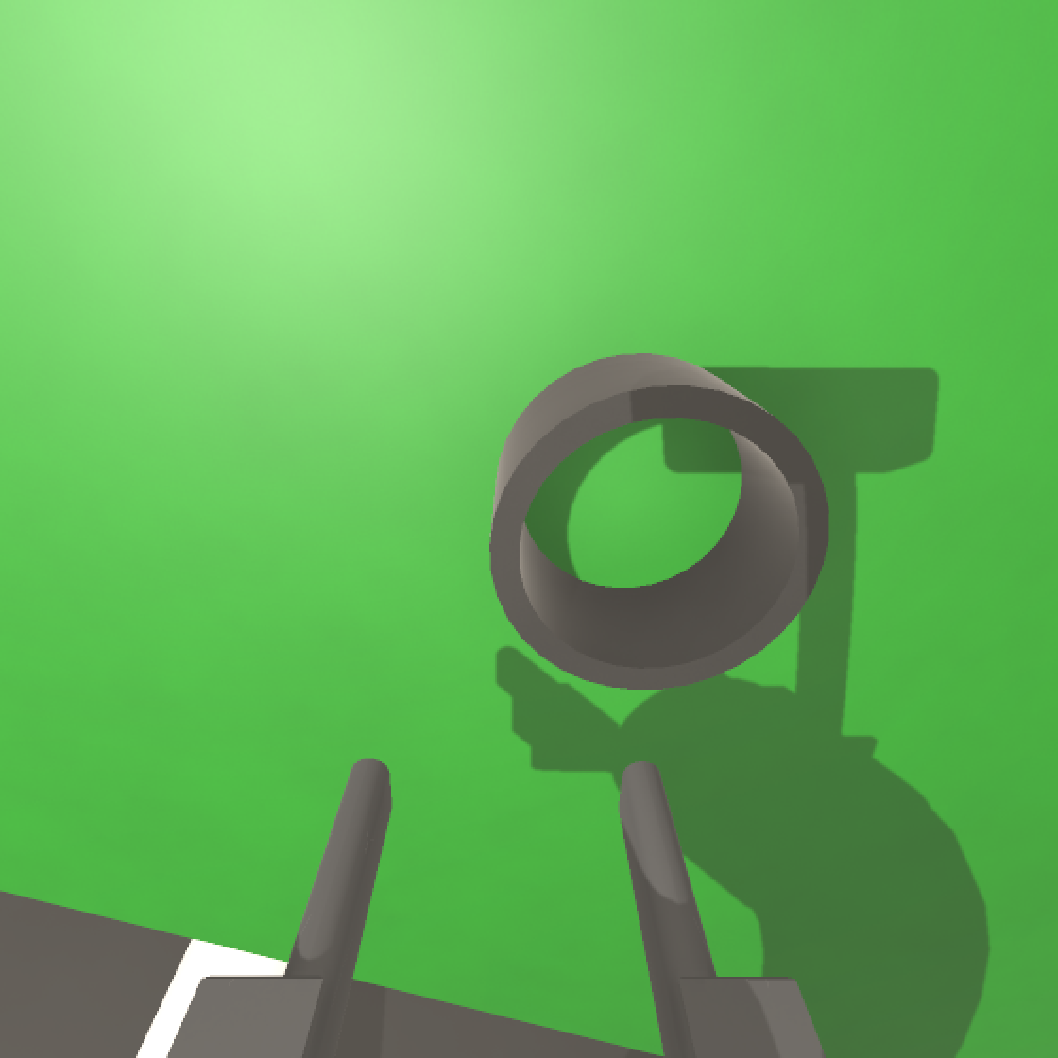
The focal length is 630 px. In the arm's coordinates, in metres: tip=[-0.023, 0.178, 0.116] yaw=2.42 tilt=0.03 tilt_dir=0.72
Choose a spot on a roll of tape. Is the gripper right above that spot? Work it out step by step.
Roll of tape: pixel (694, 601)
Where the gripper would land: (511, 595)
Offset right in the picture ≈ 0.062 m
Offset up in the picture ≈ 0.012 m
Picture right, in the arm's axes = (cos(yaw), sin(yaw)) = (cos(2.42), sin(2.42)) = (-0.751, 0.661)
Picture up, in the arm's axes = (-sin(yaw), cos(yaw)) = (-0.661, -0.751)
Move = offset right × picture right + offset up × picture up = 0.062 × (-0.751, 0.661) + 0.012 × (-0.661, -0.751) = (-0.054, 0.032) m
Goal = tip + move = (-0.023, 0.178) + (-0.054, 0.032) = (-0.077, 0.210) m
Distance to move = √((-0.054)² + 0.032²) = 0.063 m
Lined up (within 0.02 m)? 0.063 ≥ 0.02, so no
